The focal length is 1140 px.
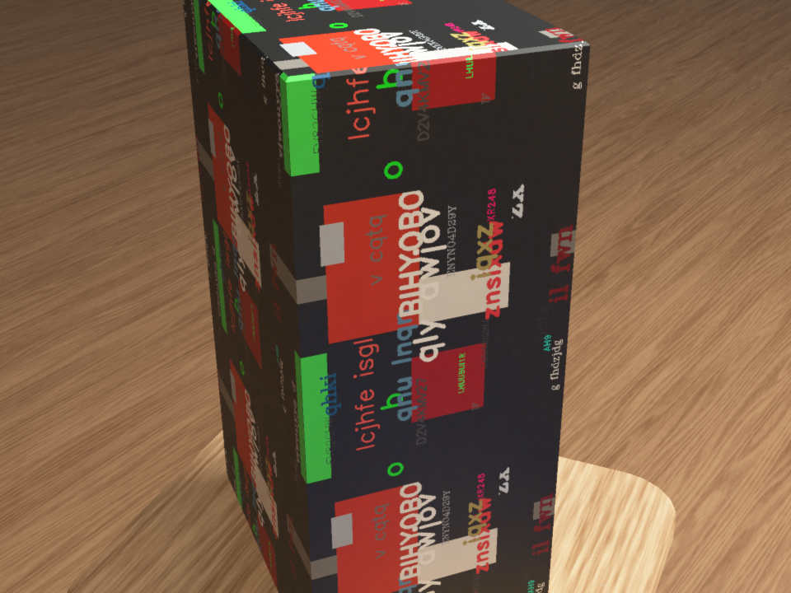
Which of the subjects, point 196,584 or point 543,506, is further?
point 196,584

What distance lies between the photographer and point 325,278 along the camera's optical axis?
236mm

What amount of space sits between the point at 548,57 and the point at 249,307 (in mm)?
99

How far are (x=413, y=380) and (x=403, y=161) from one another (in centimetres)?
5.3

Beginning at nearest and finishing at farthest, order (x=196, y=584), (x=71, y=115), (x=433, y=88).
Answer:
(x=433, y=88) → (x=196, y=584) → (x=71, y=115)

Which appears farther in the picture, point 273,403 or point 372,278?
point 273,403

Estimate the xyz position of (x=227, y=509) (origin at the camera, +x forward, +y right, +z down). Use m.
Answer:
(0.349, -0.052, 0.065)

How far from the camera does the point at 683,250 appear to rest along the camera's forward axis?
1022 mm

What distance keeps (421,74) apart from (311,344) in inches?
2.42

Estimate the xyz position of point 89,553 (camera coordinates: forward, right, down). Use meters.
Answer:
(0.668, -0.180, 0.151)

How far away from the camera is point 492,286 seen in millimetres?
253

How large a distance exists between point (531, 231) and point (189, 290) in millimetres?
738

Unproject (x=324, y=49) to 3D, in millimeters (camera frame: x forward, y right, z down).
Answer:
(231, -14, -50)

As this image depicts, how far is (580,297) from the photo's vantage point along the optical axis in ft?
3.099

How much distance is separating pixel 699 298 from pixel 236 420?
682mm

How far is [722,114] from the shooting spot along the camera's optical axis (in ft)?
4.420

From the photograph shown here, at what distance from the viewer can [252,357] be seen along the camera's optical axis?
0.953 ft

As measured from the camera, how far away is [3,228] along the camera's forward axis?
107.2 centimetres

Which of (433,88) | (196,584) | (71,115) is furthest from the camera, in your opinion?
(71,115)

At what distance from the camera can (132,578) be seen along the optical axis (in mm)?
322

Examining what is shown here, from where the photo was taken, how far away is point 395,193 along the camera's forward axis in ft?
0.766

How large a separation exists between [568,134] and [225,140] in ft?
0.276

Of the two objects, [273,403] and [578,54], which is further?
[273,403]
